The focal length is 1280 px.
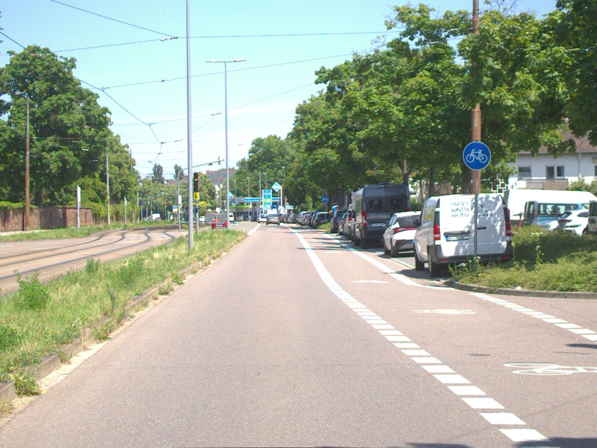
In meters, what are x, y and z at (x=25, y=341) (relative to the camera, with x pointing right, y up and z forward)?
(-2.53, -1.09, 11.81)

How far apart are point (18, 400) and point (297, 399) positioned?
224cm

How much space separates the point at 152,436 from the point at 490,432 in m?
2.39

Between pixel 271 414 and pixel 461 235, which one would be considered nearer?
pixel 271 414

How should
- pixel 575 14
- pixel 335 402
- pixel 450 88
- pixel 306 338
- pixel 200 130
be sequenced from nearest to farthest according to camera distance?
pixel 335 402, pixel 306 338, pixel 575 14, pixel 200 130, pixel 450 88

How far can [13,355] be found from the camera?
11.4 metres

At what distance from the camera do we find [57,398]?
408 inches

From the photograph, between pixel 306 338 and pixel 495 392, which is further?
pixel 306 338

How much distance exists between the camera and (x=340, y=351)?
549 inches

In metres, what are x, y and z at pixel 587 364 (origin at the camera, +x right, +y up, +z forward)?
(2.93, -1.42, 13.07)

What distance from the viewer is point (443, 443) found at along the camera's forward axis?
28.2ft

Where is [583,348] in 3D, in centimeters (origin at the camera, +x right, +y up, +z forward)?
(323, -140, 1455)

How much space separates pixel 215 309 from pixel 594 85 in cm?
1053

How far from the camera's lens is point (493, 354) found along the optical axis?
1392cm

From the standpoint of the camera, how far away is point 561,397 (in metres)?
10.8

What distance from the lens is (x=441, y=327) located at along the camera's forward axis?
16.7 metres

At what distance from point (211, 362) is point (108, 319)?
332cm

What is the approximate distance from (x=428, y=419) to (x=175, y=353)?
445 centimetres

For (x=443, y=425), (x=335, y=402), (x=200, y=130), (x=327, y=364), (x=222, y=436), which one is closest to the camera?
(x=222, y=436)

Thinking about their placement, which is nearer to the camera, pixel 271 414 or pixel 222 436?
pixel 222 436

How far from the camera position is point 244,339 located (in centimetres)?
1492

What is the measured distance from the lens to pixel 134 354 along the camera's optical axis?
44.2 feet

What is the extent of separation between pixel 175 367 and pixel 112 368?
61 centimetres
